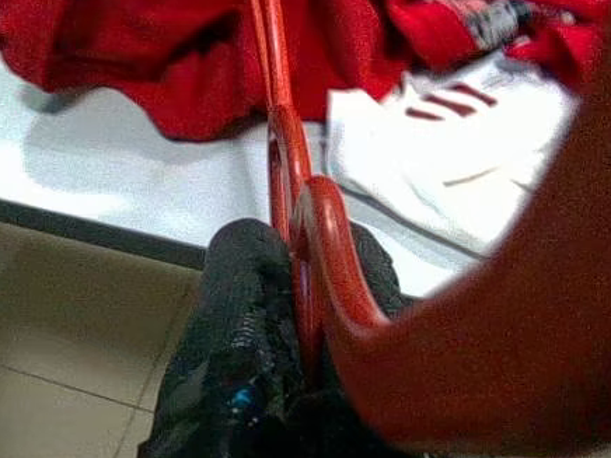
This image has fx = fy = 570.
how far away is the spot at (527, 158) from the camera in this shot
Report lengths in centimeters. around 29.1cm
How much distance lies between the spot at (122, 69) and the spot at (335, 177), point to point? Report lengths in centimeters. around 12.8cm
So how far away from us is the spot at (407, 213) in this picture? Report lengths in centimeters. around 25.7cm
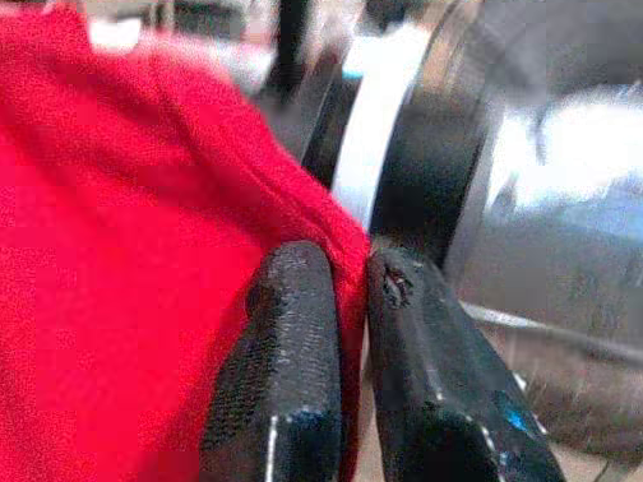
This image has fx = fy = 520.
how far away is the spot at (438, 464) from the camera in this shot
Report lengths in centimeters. around 6.0cm
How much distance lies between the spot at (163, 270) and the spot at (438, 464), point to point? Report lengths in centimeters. around 7.0cm
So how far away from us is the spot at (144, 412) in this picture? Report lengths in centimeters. around 9.9cm
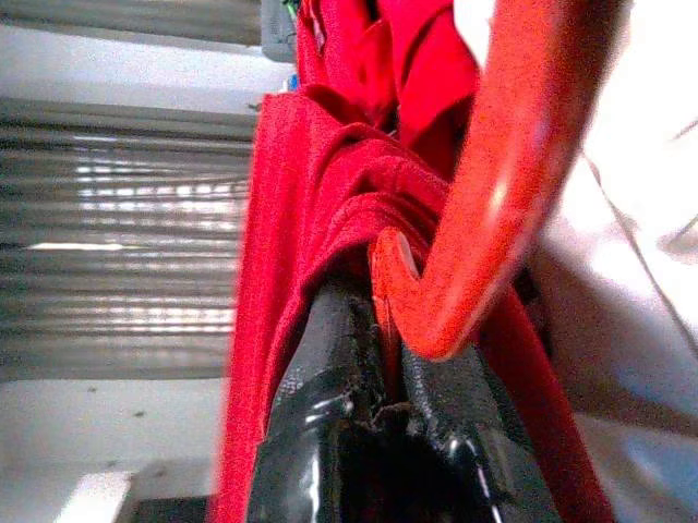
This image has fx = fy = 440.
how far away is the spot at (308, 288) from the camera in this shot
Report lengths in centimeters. around 8.4cm
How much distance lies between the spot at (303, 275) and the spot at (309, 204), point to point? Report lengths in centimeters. around 3.4cm
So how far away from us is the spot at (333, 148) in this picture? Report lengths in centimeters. around 13.1cm
